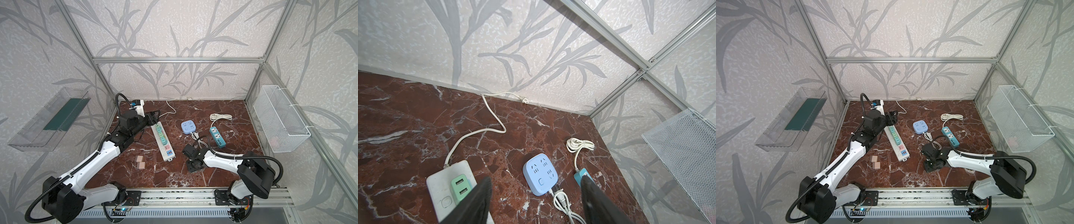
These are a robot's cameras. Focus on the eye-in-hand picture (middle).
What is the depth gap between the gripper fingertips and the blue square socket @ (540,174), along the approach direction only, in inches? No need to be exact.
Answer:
8
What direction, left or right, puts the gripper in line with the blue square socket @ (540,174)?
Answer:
right
